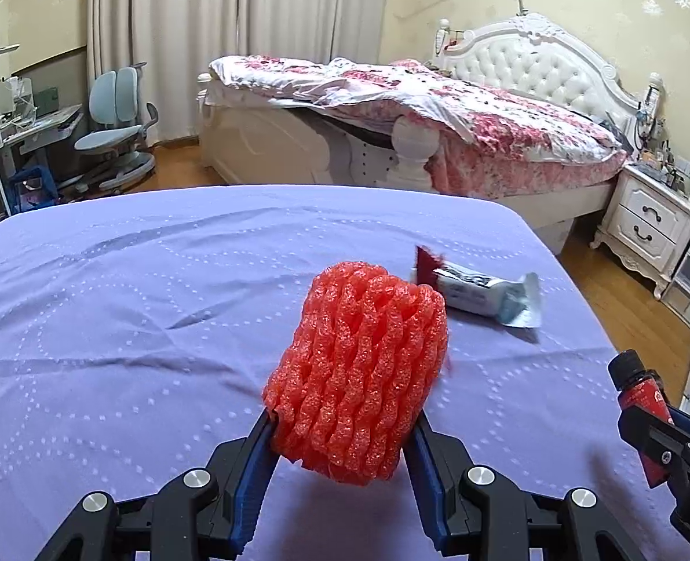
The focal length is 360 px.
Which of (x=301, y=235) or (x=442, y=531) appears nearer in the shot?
(x=442, y=531)

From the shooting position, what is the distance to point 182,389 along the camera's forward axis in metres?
0.175

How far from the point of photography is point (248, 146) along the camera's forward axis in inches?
56.55

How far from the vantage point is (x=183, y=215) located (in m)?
0.336

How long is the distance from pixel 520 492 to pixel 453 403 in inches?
4.78

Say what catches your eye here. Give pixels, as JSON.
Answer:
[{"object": "red foam net sleeve", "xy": [362, 374]}]

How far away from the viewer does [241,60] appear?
5.123ft

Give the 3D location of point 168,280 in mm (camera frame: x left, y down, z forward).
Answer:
(136, -3, 251)

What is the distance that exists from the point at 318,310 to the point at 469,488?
6.3cm

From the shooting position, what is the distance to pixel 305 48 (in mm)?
2521

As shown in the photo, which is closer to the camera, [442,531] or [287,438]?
[442,531]

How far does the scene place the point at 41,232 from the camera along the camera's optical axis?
0.316 metres

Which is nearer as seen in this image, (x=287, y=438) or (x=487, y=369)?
(x=287, y=438)

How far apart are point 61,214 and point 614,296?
1940mm

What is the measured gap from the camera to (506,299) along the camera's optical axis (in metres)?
0.226

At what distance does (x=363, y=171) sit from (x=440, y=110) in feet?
1.028

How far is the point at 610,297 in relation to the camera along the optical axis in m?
1.335

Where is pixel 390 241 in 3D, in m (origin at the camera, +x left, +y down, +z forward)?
(-0.040, -0.035, 0.312)
